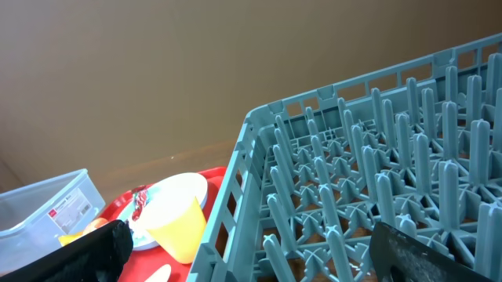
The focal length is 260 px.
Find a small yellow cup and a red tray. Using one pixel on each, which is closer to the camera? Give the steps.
Small yellow cup: at (171, 219), depth ≈ 29.7 cm
Red tray: at (147, 259), depth ≈ 36.4 cm
Depths: 29.7 < 36.4
Answer: small yellow cup
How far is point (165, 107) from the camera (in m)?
0.66
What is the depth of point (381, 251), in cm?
8.6
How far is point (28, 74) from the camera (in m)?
0.68
